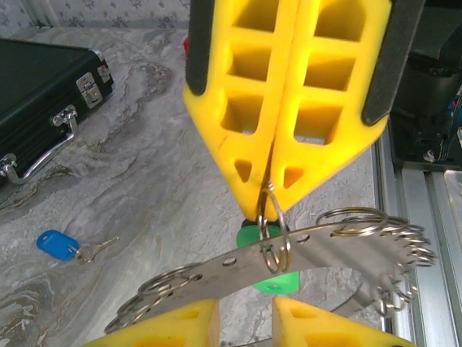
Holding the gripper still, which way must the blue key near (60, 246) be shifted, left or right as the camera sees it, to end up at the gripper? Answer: Right
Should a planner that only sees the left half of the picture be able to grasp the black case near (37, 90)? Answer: Yes
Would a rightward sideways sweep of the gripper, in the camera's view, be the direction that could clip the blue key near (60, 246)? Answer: No
